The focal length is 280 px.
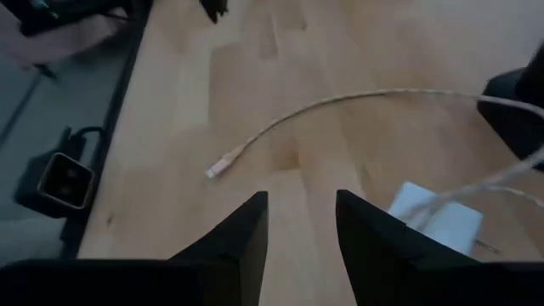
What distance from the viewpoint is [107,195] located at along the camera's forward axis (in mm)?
264

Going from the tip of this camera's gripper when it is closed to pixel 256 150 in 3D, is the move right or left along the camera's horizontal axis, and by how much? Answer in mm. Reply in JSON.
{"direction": "left", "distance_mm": 27}

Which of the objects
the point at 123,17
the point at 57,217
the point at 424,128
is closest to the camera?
the point at 424,128

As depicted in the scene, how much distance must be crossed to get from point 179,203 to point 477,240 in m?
0.22

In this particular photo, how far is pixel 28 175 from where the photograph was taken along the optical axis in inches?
8.95

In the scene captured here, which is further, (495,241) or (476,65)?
(476,65)

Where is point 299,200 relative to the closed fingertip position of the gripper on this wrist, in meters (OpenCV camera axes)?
(0.008, 0.017, 0.103)

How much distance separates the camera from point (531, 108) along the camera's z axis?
0.18 m

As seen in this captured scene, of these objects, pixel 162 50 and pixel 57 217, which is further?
pixel 162 50

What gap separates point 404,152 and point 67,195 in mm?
285

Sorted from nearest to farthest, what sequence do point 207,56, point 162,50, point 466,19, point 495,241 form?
point 495,241 → point 466,19 → point 207,56 → point 162,50

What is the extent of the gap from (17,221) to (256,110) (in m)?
0.26

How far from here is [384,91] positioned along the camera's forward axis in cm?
25.2

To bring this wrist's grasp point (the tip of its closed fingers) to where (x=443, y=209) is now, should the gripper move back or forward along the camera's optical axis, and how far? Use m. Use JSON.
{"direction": "forward", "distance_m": 0.042}

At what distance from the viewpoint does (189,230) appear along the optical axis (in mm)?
220

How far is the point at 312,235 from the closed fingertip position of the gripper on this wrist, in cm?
9.5

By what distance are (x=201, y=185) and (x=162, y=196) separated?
38 mm

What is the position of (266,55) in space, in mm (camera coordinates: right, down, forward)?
(-10, -116, 325)

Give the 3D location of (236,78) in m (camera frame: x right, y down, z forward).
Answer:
(-0.044, -0.086, 0.315)

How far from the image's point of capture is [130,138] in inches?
11.86

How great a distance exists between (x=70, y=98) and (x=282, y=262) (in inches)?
14.94

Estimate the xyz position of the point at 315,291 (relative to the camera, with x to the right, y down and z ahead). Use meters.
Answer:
(0.026, 0.087, 0.174)

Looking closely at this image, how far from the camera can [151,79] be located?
0.35 meters

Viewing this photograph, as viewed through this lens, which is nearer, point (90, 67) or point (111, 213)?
point (111, 213)

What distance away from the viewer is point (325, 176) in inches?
8.61

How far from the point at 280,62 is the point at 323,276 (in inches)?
8.98

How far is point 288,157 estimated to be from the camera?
9.35 inches
